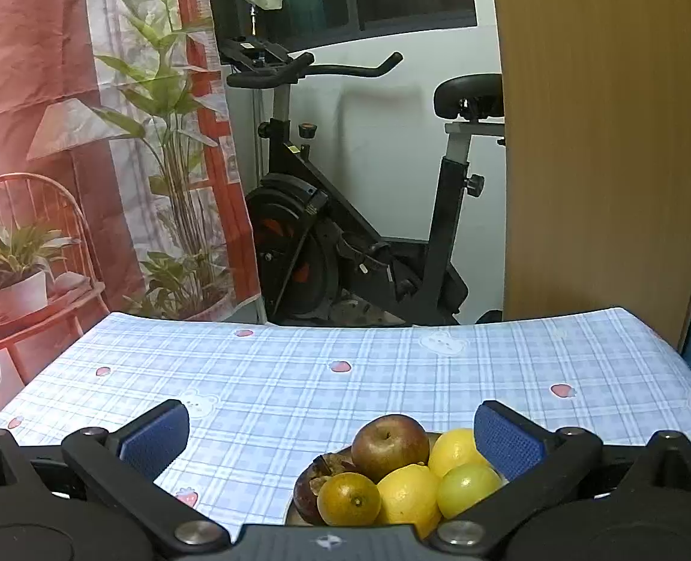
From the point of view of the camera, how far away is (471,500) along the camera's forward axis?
270 millimetres

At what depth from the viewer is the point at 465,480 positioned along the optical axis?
278 mm

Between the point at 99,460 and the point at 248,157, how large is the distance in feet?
5.360

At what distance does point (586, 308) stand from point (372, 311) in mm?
893

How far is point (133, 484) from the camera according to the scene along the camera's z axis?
2.59 inches

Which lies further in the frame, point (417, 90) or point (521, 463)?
point (417, 90)

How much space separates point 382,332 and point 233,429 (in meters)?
0.245

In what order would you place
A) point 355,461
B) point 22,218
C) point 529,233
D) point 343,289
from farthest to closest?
point 343,289 → point 22,218 → point 529,233 → point 355,461

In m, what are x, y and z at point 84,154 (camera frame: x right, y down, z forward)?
(-0.625, -0.310, 0.926)

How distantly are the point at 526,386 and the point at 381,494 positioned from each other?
248mm

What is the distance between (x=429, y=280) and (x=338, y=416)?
754 millimetres

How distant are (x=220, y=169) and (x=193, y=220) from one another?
0.558ft

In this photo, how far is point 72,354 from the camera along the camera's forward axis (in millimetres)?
637

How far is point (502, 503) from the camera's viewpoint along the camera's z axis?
6.4cm

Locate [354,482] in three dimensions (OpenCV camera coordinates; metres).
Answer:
(0.007, 0.133, 0.278)

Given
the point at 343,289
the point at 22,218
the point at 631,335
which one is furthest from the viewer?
the point at 343,289

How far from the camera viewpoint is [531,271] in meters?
0.656

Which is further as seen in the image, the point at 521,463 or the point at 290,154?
the point at 290,154

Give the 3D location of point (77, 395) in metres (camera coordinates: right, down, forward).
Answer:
(-0.368, 0.155, 0.527)

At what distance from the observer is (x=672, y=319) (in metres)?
0.527

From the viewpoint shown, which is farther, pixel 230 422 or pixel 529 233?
pixel 529 233

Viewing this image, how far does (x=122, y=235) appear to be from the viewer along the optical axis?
105.2 centimetres

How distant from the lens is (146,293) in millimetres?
1134
